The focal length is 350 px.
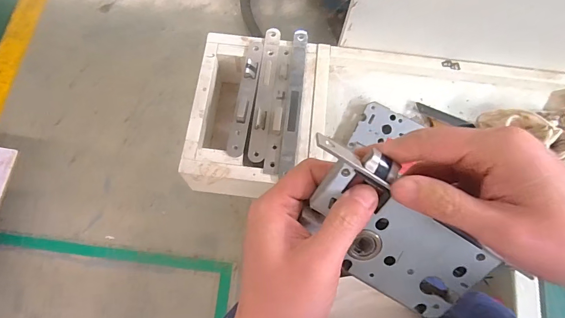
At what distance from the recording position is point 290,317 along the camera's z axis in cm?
19.7

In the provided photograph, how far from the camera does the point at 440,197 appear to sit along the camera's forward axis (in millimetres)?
199

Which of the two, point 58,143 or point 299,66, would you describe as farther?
point 58,143

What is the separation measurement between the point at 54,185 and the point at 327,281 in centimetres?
184.2

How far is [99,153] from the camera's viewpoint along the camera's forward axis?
1.70 metres

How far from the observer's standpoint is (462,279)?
24.4 centimetres

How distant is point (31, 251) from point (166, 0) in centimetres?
142.5

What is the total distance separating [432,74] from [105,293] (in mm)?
1612

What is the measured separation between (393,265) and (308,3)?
200.1 centimetres

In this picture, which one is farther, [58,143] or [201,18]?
[201,18]

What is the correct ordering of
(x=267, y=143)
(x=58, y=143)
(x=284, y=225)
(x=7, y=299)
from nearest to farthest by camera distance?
(x=284, y=225) < (x=267, y=143) < (x=7, y=299) < (x=58, y=143)

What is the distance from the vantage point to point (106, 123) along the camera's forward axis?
5.606 ft

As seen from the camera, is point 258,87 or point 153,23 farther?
point 153,23

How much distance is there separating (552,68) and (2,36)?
2259mm

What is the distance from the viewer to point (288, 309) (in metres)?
0.20

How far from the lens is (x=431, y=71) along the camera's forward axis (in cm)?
52.2

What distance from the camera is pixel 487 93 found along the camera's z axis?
534mm

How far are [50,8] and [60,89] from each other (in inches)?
18.52

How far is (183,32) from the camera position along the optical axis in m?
1.80

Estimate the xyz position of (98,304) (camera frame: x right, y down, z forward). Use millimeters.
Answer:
(-814, 643, 1541)

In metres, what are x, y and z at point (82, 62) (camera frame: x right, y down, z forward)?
(-1.021, -0.492, 1.764)

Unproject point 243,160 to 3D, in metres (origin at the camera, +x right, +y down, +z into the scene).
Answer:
(-0.050, 0.002, 0.447)

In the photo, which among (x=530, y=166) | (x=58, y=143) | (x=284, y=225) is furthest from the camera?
(x=58, y=143)
